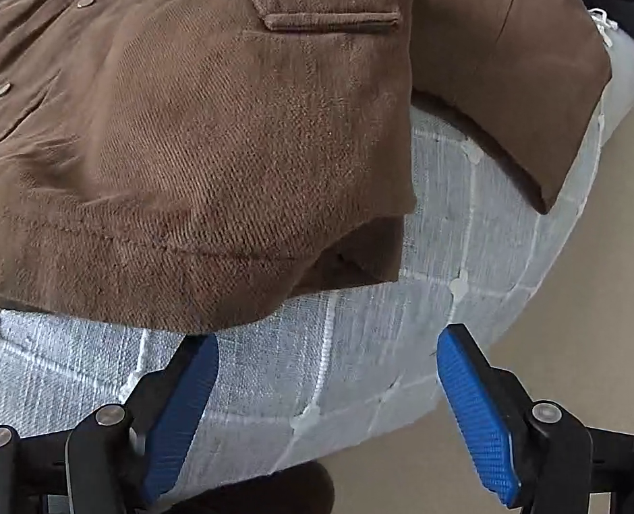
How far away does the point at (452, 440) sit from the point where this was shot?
578 mm.
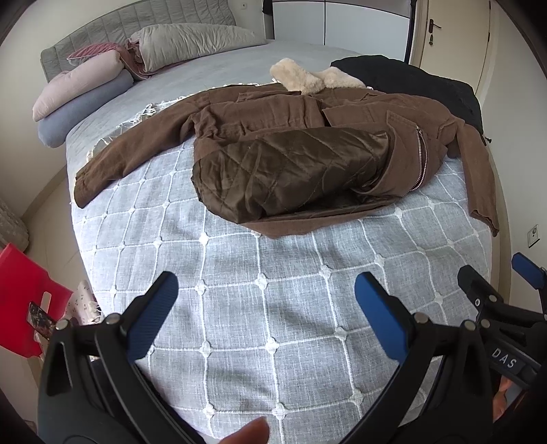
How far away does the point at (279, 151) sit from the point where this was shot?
203 mm.
